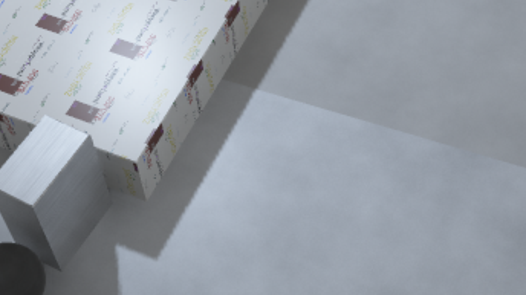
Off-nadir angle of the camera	36 deg
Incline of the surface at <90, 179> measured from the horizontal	90 deg
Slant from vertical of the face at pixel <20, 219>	0 deg
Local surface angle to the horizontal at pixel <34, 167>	0 deg
